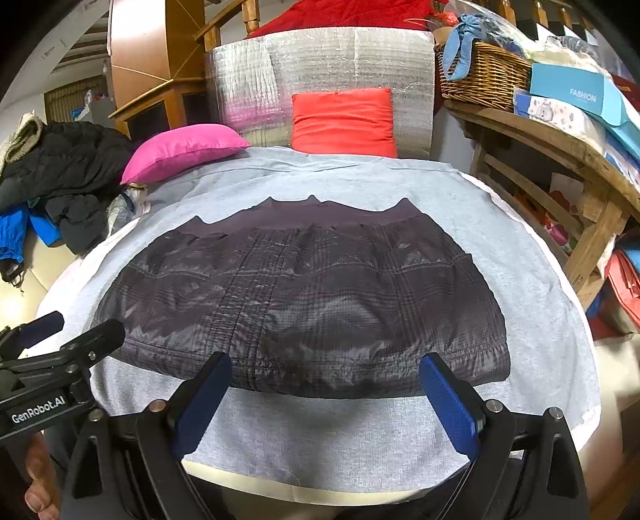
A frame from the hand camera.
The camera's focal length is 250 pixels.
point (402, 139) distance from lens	93cm
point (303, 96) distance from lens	86cm
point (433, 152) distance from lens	95cm
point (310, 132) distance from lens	84cm
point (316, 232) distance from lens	31cm
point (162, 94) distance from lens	69cm
